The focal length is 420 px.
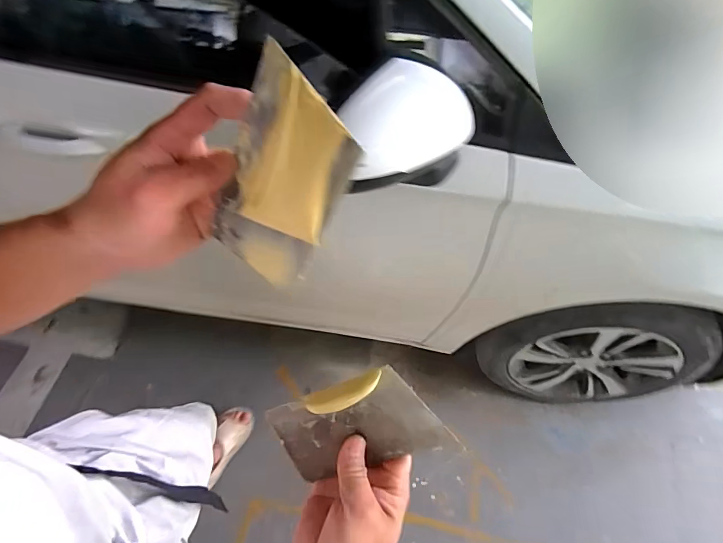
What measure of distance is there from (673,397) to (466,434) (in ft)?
2.73

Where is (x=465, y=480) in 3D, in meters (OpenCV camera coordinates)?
(0.348, 0.700, 1.390)

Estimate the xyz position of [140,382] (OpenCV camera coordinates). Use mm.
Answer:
(-836, 417, 1532)

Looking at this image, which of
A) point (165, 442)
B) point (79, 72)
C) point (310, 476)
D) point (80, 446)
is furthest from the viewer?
point (79, 72)

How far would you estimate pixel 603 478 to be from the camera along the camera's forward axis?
1.44 meters

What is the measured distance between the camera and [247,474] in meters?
1.37

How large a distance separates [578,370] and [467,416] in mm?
402

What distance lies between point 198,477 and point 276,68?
703 mm

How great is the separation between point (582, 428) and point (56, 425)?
1605mm

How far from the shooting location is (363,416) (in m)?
0.33

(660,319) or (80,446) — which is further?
(660,319)

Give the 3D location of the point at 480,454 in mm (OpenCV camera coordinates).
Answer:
(407, 628, 1428)

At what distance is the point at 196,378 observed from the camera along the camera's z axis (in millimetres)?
1555

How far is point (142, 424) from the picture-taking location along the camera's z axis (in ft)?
2.12

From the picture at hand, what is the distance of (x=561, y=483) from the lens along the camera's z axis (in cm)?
141.7

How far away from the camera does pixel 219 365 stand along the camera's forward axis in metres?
1.58

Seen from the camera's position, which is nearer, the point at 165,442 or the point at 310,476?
the point at 310,476

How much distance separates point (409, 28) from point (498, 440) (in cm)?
141.3

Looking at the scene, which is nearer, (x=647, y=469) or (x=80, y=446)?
(x=80, y=446)

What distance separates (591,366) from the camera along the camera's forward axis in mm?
1297

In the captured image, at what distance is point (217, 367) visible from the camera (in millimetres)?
1579

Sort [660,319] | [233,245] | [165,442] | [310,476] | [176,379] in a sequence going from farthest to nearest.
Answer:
1. [176,379]
2. [660,319]
3. [165,442]
4. [310,476]
5. [233,245]

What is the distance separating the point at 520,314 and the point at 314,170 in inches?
38.28
